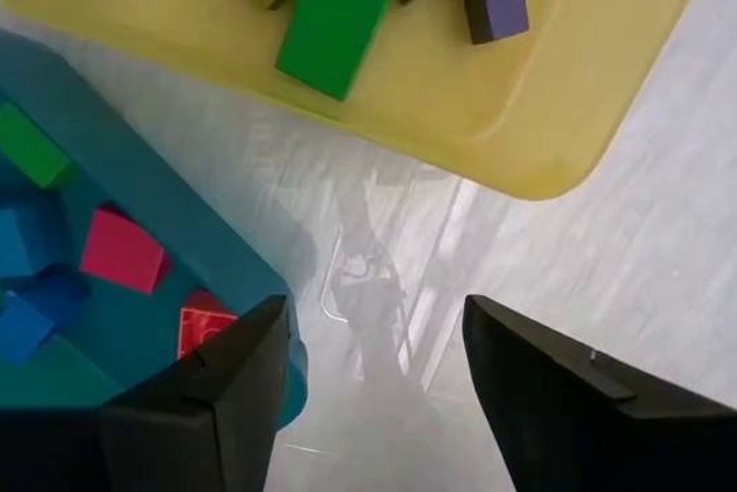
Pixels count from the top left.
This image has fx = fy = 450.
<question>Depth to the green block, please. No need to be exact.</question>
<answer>Roughly 167 mm from the viewpoint.</answer>
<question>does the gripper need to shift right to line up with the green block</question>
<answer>Nope</answer>
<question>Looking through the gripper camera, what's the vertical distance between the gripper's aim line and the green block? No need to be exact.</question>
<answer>Estimate: 71 mm up.</answer>
